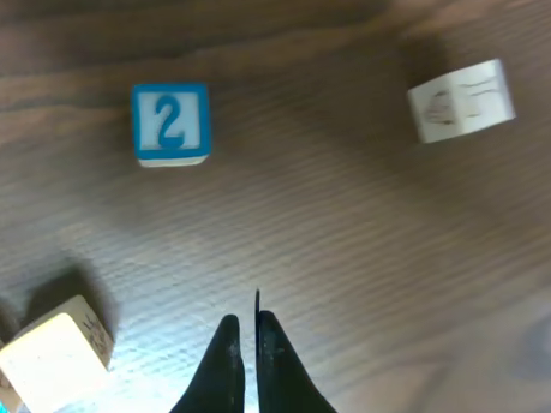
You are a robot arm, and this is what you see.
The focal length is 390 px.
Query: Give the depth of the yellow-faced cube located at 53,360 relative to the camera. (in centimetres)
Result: I'd estimate 13.8 centimetres.
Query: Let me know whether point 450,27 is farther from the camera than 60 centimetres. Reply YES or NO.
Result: NO
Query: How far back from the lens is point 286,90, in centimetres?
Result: Roughly 19.8 centimetres from the viewpoint.
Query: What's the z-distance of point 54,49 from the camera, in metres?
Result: 0.166 metres from the camera.
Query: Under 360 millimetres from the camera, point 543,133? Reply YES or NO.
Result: YES
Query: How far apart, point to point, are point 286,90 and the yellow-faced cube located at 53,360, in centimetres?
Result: roughly 15.8 centimetres
